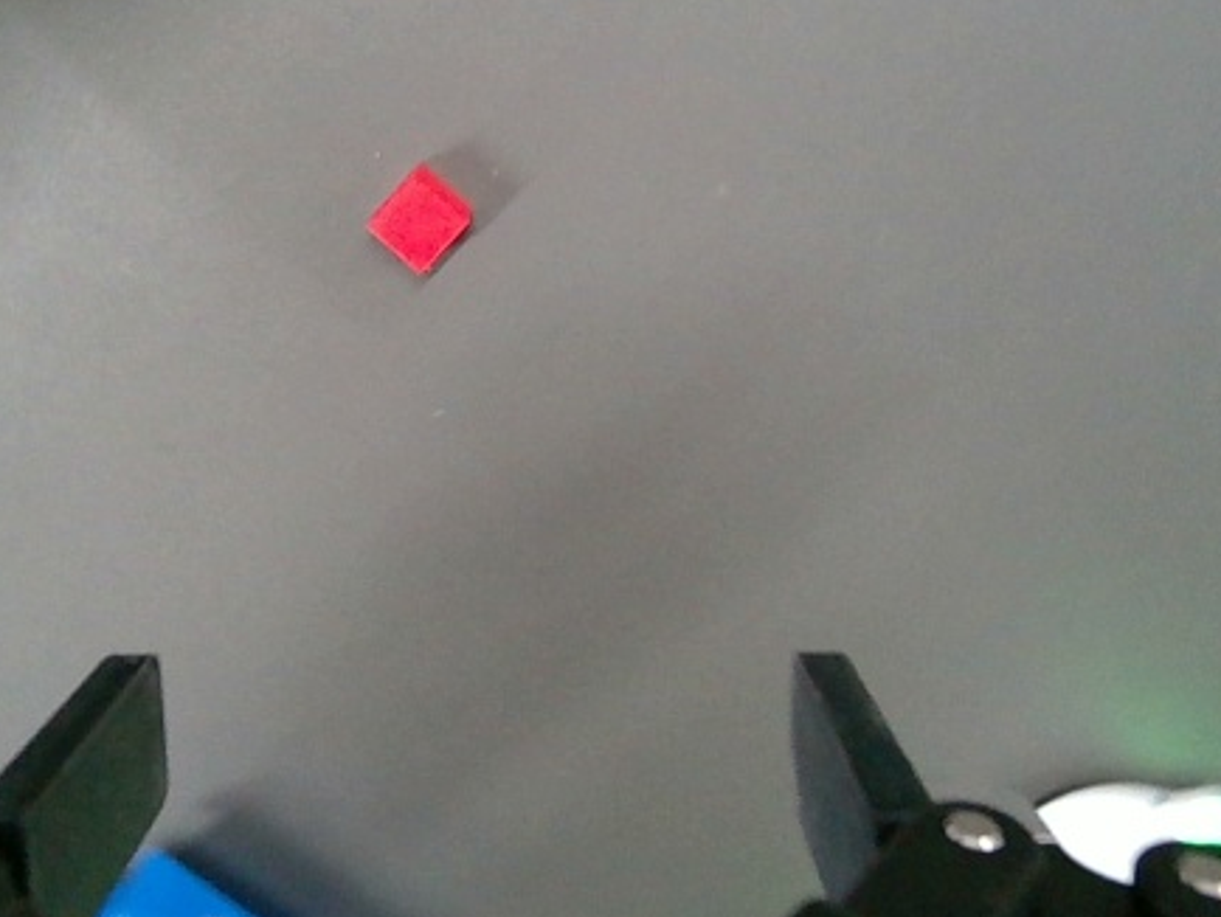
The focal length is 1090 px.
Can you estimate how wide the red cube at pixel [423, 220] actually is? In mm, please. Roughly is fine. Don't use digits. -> forty-five millimetres
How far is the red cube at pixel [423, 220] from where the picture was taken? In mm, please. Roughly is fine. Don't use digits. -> five hundred thirty-eight millimetres
